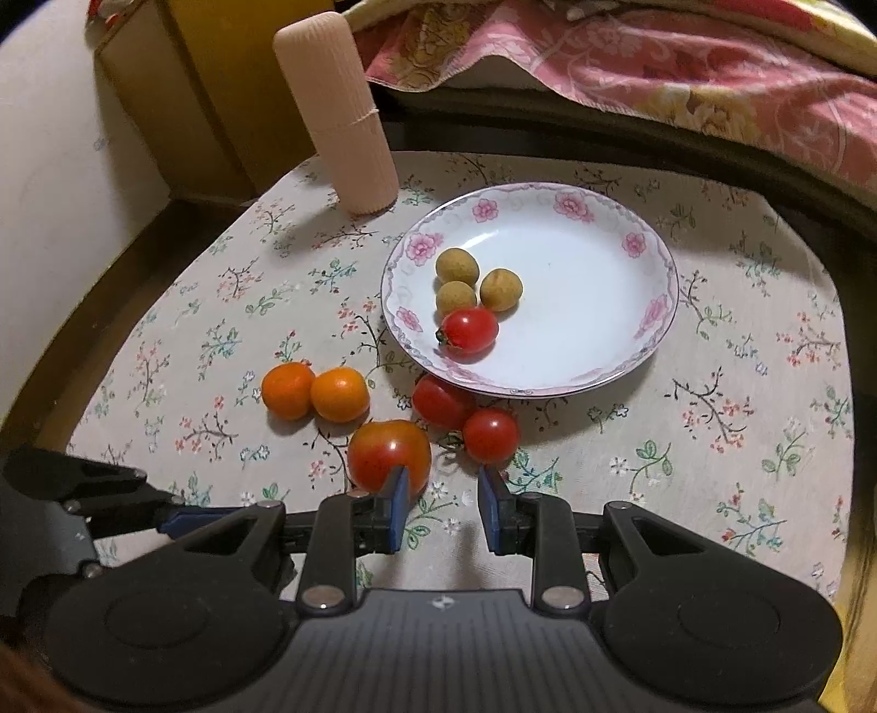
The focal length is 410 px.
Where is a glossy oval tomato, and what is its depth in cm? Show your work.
Pixel: (379, 446)
Opposite edges: (347, 449), (430, 464)
Size in the image = √((430 - 347)² + (464 - 449)²) = 84 px
Physical size ≈ 4.1 cm
Depth = focal length · physical size / size in the image = 410 · 4.1 / 84 = 20.0 cm
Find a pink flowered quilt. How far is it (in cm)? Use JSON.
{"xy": [695, 73], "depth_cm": 18.2}
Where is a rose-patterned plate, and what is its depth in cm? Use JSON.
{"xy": [598, 276], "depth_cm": 25.3}
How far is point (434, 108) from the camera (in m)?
0.334
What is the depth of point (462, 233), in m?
0.286
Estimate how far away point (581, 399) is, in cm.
21.8
